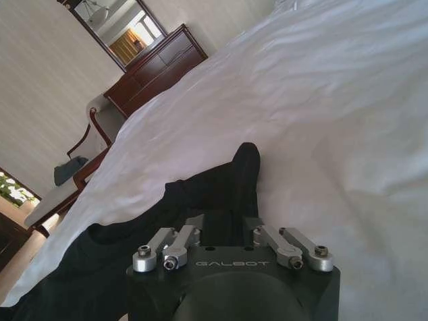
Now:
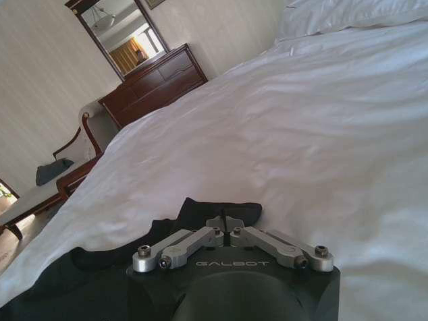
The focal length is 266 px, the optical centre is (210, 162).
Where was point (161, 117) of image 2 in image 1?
[166, 96]
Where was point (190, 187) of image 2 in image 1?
[204, 149]
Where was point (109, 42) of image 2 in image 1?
[106, 36]
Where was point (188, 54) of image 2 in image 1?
[186, 35]
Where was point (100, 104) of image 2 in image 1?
[106, 98]
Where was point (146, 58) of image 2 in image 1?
[144, 46]
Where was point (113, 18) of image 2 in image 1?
[107, 10]
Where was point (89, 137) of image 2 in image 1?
[99, 131]
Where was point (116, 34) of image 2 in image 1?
[112, 27]
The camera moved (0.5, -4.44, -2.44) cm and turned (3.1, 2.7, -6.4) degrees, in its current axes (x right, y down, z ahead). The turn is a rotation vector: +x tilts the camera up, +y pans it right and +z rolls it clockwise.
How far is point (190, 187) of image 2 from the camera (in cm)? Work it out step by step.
Same point in image 1: (204, 149)
Lens distortion: small
Without the rotation = (204, 149) rotated by (-3.1, -2.7, 6.4) degrees = (192, 162)
Shift in y = 162 − 187 = -25 px
Pixels from centre = 162 − 162 = 0 px
Depth = (focal length × move down − pixels from centre × move ahead) ÷ shift = (266 × (-4.44) − 0 × (-2.44)) ÷ (-25) = (-1181.04 − 0) ÷ (-25) = -1181.04 ÷ (-25) = 47.2 cm
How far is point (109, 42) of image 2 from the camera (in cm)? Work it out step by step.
Same point in image 1: (106, 36)
Lens distortion: small
Without the rotation = (106, 36) rotated by (-3.1, -2.7, 6.4) degrees = (108, 40)
Shift in y = 40 − 42 = -2 px, too small to triangulate
Depth by eye ≈ 293.3 cm
